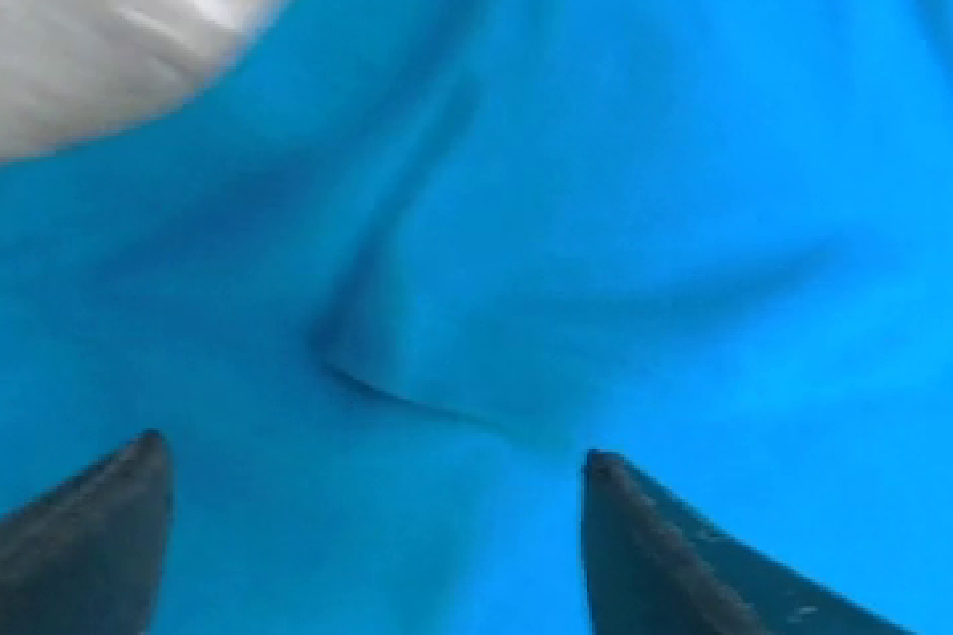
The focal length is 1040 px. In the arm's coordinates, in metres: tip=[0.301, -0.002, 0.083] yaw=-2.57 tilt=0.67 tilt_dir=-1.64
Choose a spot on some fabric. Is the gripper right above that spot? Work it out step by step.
Fabric: pixel (686, 126)
Going straight down, the gripper lands at: (237, 322)
Offset right in the picture ≈ 0.103 m
Offset up in the picture ≈ 0.035 m
Picture right, in the arm's axes = (cos(yaw), sin(yaw)) = (cos(-2.57), sin(-2.57)) = (-0.841, -0.541)
Picture up, in the arm's axes = (-sin(yaw), cos(yaw)) = (0.541, -0.841)
Move = offset right × picture right + offset up × picture up = 0.103 × (-0.841, -0.541) + 0.035 × (0.541, -0.841) = (-0.068, -0.085) m
New position = tip + move = (0.301, -0.002) + (-0.068, -0.085) = (0.233, -0.087) m
Length of the move = √((-0.068)² + (-0.085)²) = 0.109 m
Lined up (within 0.02 m)? 0.109 ≥ 0.02, so no
